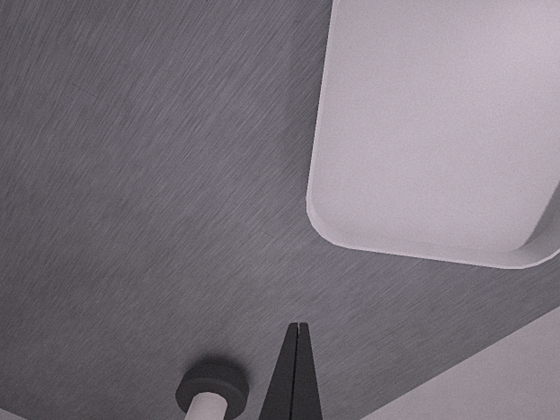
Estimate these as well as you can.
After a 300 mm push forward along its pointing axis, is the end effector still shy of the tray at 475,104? Nope.
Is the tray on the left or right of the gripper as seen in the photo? Right.
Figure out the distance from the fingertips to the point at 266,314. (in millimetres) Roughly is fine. 222 mm.
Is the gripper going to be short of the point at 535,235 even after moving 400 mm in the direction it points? Nope.
